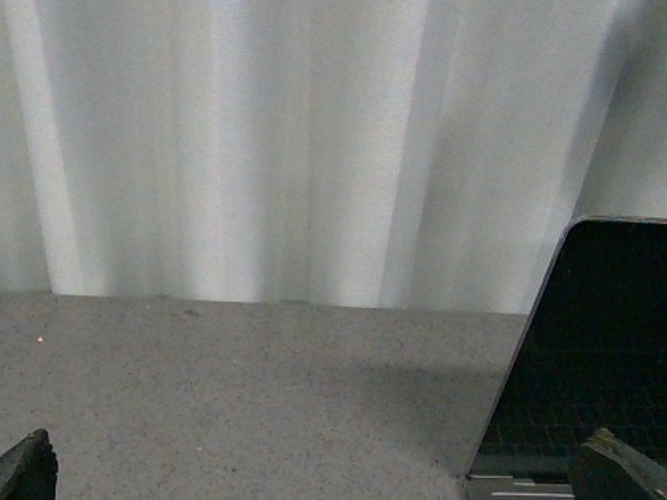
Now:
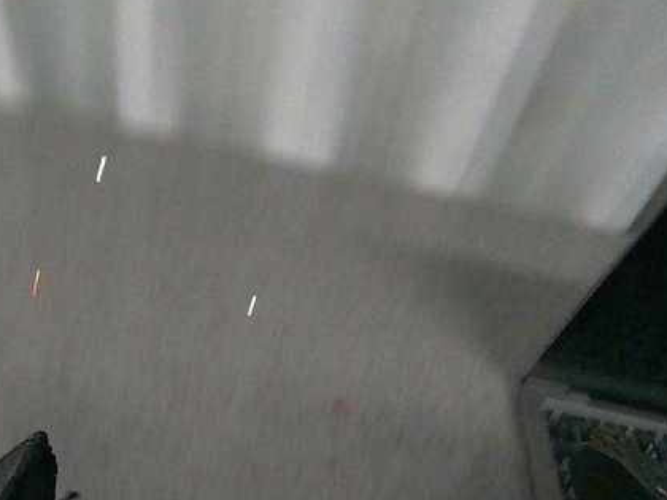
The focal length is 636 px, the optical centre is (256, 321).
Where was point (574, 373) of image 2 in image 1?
[512, 462]
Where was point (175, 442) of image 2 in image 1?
out of view
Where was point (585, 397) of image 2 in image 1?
[529, 482]
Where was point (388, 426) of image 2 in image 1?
out of view
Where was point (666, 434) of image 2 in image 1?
out of view
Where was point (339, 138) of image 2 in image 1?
[260, 274]
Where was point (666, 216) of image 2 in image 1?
[546, 311]
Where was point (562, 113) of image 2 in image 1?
[454, 221]
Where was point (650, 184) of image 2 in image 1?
[547, 270]
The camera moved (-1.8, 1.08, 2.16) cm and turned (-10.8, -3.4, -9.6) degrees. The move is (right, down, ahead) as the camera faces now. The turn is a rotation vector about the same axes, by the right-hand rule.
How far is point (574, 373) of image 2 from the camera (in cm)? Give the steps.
Match in image 1: (512, 462)
Lens distortion: small
Corrected for the turn = (512, 462) rotated by (10.8, 3.4, 9.6) degrees = (531, 386)
Disparity in x = 531 - 574 = -43 px
Pixels from centre = 531 - 256 = 275 px
Depth = (focal length * move right - pixels from centre * move ahead) / disparity = (636 * (-1.8) - 275 * 2.16) / (-43) = (-1144.8 - 594) / (-43) = -1738.8 / (-43) = 40.4 cm
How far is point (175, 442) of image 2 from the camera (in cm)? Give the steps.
Match in image 1: out of view, so can't triangulate
Depth: about 36.1 cm
